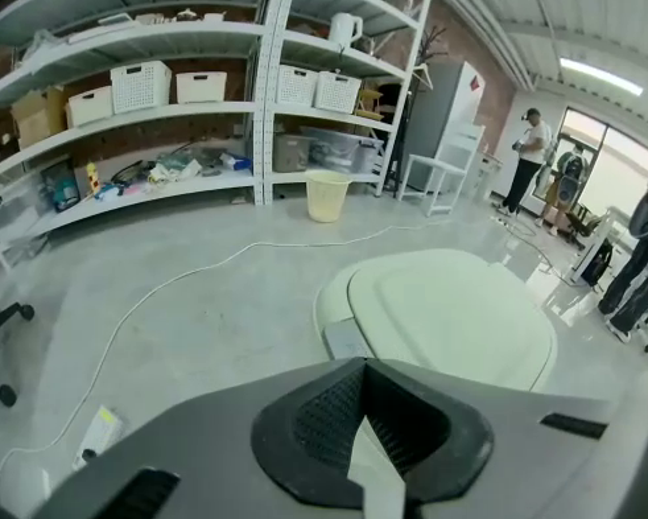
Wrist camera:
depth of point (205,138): 138 centimeters
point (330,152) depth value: 142 centimeters
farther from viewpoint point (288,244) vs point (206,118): point (206,118)
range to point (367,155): 143 centimeters
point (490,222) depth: 174 centimeters
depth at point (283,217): 118 centimeters
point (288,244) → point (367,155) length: 100 centimeters
